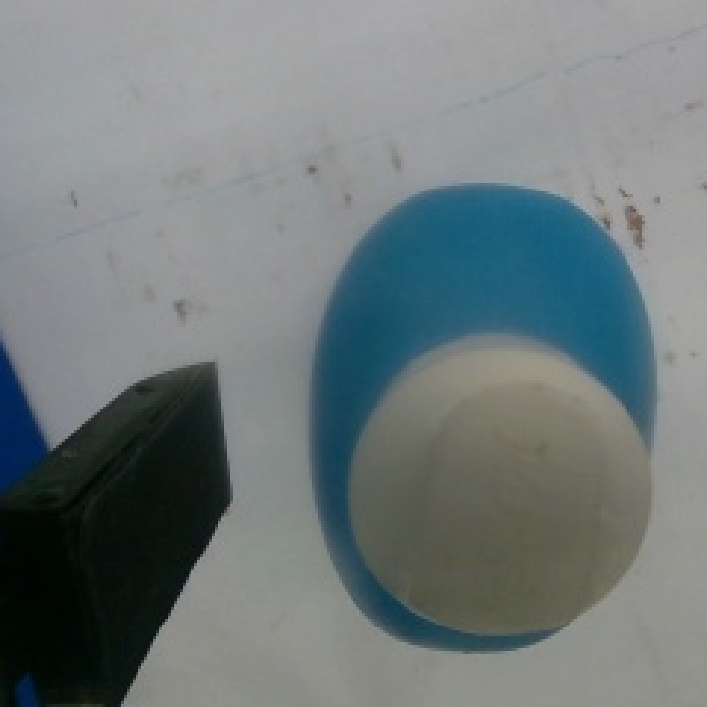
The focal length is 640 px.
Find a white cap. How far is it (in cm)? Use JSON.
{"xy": [499, 466], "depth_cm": 6.2}
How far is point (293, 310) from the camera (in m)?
0.256
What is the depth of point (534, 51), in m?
0.237
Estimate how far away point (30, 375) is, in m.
0.260
